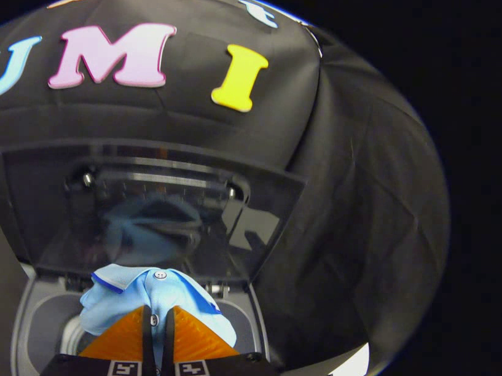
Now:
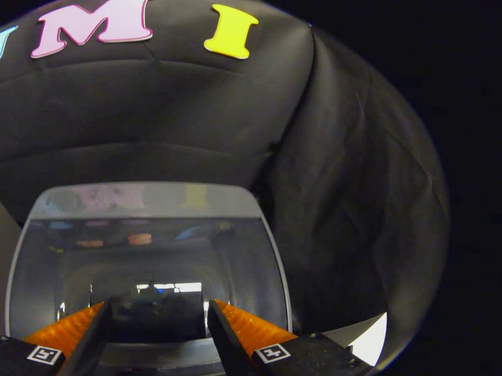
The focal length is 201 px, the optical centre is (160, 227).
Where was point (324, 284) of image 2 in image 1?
[306, 328]
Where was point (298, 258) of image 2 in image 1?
[281, 307]
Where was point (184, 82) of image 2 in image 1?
[187, 137]
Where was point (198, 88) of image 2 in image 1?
[200, 144]
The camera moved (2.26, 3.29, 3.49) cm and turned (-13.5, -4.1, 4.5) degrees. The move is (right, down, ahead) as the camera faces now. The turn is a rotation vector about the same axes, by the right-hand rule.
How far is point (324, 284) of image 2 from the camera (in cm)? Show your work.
In image 1: (306, 328)
Lens distortion: too large to triangulate
Estimated depth ≈ 56.1 cm
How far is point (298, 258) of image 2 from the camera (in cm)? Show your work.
In image 1: (281, 307)
Lens distortion: too large to triangulate
Estimated depth ≈ 68.9 cm
